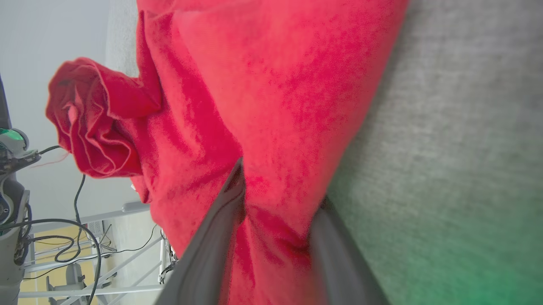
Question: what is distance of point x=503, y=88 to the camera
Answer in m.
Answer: 0.042 m.

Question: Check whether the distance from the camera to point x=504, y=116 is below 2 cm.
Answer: No.

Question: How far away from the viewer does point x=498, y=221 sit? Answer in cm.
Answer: 4.5 cm.

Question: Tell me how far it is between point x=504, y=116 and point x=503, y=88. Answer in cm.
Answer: 0.6 cm.

